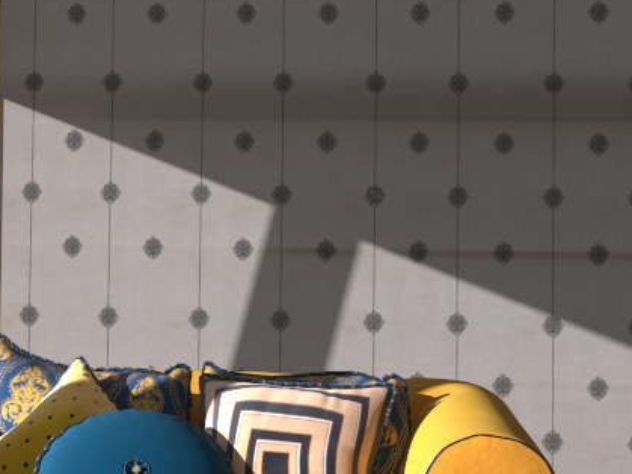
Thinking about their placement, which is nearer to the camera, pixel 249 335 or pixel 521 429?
pixel 521 429

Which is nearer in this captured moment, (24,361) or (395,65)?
(24,361)

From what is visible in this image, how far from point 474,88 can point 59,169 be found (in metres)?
1.61

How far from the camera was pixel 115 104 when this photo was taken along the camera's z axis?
510 cm

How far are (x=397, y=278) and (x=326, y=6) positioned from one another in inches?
41.9

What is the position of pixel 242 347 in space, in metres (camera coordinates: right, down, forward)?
(-0.28, 0.42, 5.10)

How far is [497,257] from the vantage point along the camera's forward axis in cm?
508

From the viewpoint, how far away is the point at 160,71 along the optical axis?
16.7 feet

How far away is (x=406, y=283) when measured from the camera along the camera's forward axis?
5.08 m

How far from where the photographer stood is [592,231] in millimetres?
5071

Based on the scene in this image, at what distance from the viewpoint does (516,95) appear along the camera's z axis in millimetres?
5074

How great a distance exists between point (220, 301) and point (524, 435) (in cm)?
220

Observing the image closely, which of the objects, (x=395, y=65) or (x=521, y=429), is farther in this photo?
(x=395, y=65)

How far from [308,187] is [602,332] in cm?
121

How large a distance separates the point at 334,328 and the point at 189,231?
2.16ft

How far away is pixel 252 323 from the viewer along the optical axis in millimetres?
5093

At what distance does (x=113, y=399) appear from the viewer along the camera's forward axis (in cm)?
350

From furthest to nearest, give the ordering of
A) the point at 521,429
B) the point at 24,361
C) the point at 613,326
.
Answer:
the point at 613,326
the point at 24,361
the point at 521,429

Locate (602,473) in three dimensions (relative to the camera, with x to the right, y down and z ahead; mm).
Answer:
(1047, 864, 5071)

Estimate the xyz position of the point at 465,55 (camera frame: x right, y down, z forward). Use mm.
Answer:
(560, -686, 5075)

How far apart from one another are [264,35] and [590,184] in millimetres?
1340

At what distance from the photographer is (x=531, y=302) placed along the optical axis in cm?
507

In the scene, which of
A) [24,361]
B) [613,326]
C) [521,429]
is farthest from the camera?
[613,326]
